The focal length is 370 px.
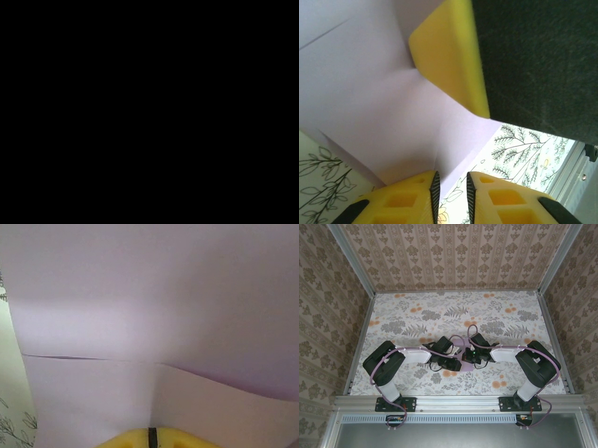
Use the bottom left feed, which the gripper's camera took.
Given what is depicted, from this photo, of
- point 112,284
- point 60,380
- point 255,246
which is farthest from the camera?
point 60,380

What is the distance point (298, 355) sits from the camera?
0.069 meters

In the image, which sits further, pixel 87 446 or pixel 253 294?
pixel 87 446

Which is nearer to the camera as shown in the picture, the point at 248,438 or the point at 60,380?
the point at 248,438

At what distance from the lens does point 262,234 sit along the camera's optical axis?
0.214 feet

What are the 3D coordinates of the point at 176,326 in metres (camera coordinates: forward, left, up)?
(0.084, -0.006, 0.002)

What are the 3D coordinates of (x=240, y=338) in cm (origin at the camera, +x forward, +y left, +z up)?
(7.6, -1.8, -0.1)

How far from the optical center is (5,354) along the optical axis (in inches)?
5.01

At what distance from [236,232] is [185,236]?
0.011 metres

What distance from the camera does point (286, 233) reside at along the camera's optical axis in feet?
0.206

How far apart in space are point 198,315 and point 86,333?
0.036 metres

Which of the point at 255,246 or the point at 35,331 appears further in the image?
the point at 35,331

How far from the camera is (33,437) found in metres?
0.134

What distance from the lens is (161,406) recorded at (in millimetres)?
93

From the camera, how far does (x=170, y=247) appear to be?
77mm

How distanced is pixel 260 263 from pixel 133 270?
0.030m

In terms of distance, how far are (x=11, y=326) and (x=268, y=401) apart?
83mm

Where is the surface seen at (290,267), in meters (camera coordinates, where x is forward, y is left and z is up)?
(0.064, -0.025, 0.012)

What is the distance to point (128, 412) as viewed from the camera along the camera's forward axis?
0.327 ft

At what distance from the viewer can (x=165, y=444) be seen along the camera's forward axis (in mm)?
81

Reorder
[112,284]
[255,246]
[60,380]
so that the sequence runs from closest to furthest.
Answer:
[255,246] → [112,284] → [60,380]
